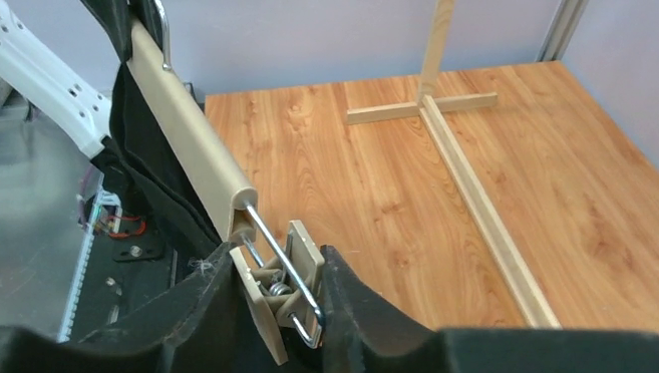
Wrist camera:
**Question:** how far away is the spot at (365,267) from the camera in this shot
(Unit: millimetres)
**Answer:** 572

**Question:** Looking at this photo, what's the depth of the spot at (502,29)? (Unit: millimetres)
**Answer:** 853

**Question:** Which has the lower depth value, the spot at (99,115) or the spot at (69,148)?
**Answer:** spot at (99,115)

